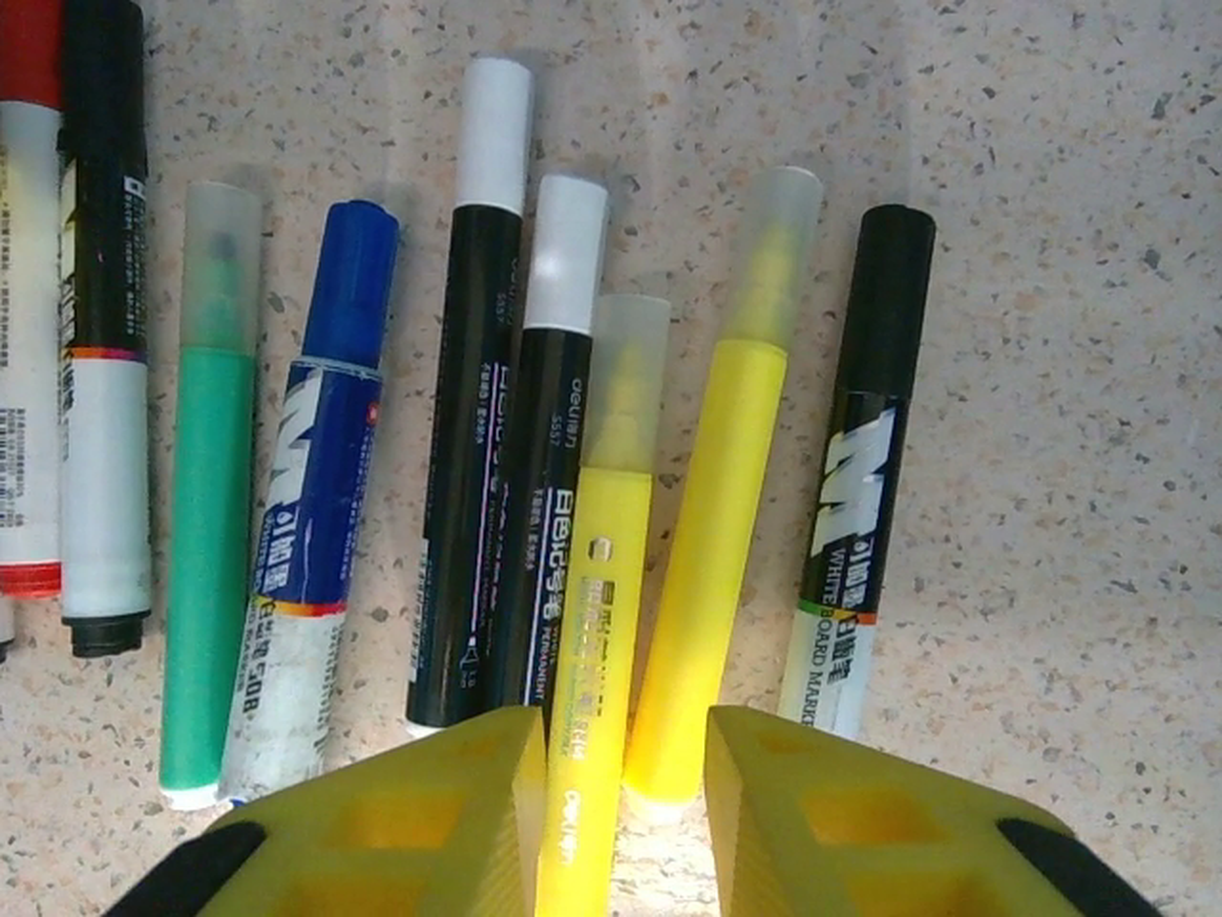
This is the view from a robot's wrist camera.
Query: Tapping the red cap at (x=23, y=581) on its left edge sends it which way, toward the centre or away from the centre of the image? Format: JSON
Result: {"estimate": "toward the centre"}
Query: If the goal is to get the blue cap at (x=346, y=325) farther from the photo's vertical midline, should I tap its left or right side? Format: JSON
Result: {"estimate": "right"}
Query: If the gripper drifted off the blue cap at (x=346, y=325) and ended up over the red cap at (x=23, y=581), which way did it drift, left or right? Format: JSON
Result: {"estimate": "left"}
Query: To get the black cap at (x=881, y=342) out of the picture by the longest sideways route, do I slide it left or right? Format: JSON
Result: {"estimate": "left"}
Query: Panning which way, left or right, would be a mistake if you want the black cap at (x=881, y=342) centred in the shot? Format: JSON
Result: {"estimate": "left"}
